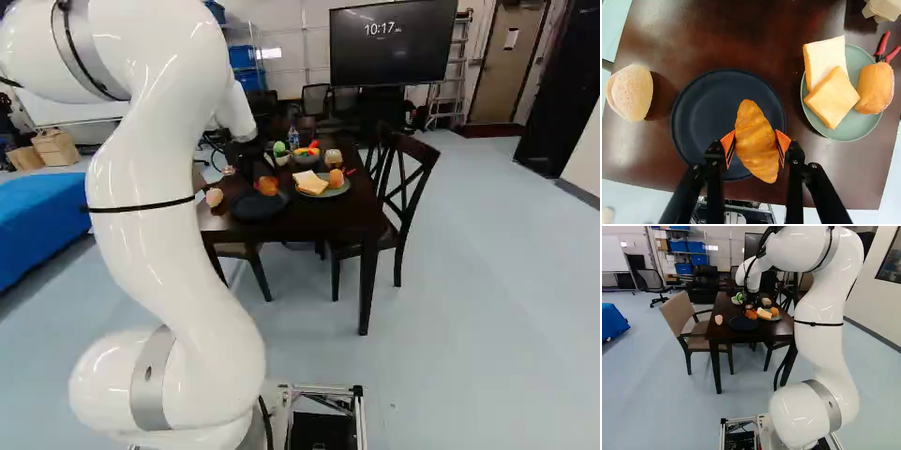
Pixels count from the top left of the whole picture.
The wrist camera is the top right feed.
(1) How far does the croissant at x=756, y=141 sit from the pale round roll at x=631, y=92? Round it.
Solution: Roughly 0.25 m.
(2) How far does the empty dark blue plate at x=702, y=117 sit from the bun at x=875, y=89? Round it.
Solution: Roughly 0.42 m.
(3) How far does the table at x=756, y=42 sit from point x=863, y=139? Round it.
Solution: Roughly 0.40 m.
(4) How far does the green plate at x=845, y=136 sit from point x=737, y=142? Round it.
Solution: Roughly 0.30 m.
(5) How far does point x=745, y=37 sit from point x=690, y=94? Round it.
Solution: Roughly 0.19 m.
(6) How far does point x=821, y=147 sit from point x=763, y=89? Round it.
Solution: Roughly 0.22 m.
